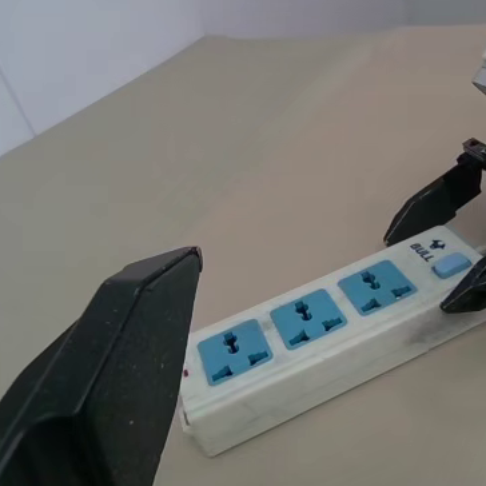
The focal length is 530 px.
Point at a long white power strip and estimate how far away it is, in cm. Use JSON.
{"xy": [293, 351], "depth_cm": 25.5}
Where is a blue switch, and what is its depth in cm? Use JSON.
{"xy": [453, 263], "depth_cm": 28.4}
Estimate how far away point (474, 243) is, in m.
0.349
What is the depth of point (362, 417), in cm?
25.6
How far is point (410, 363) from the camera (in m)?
0.277
